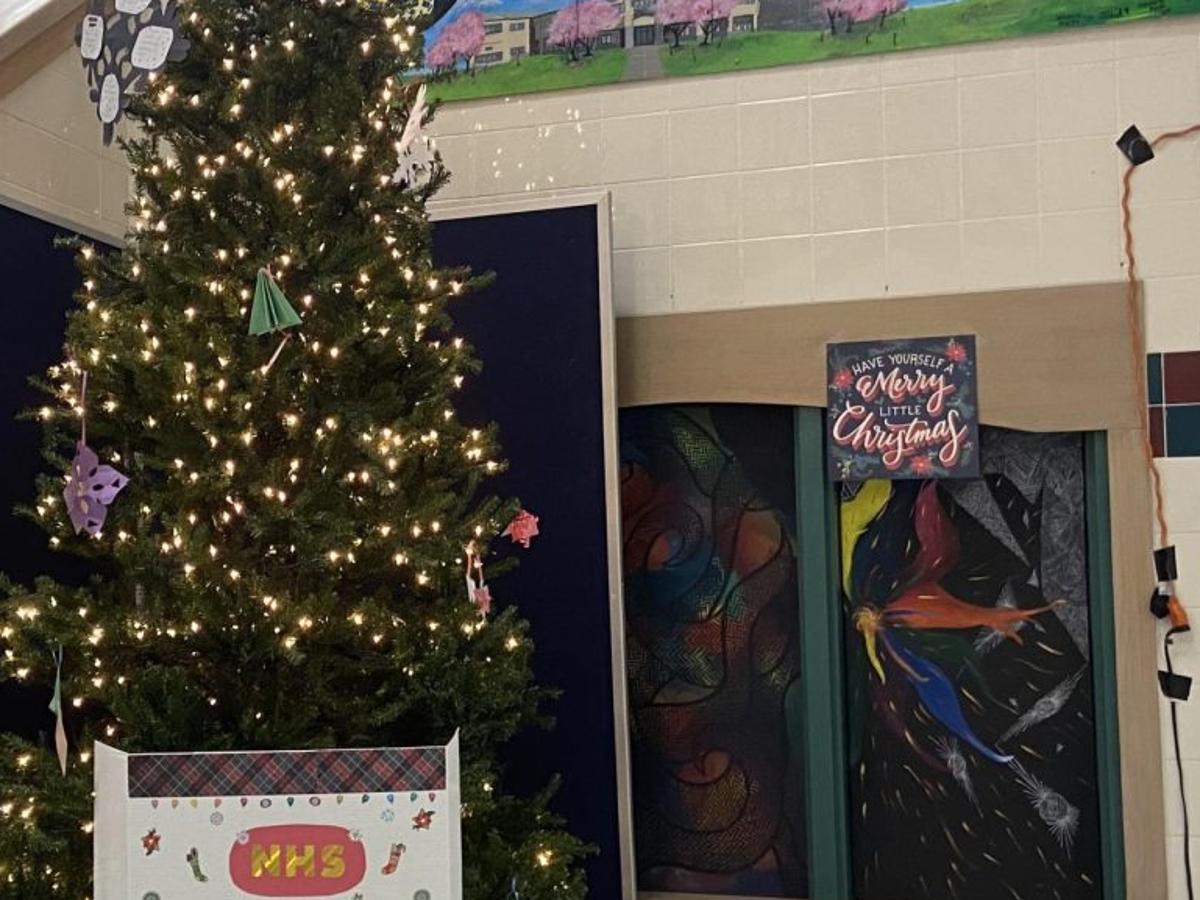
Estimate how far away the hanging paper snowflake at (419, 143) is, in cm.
377.9
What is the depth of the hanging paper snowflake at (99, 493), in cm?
352.7
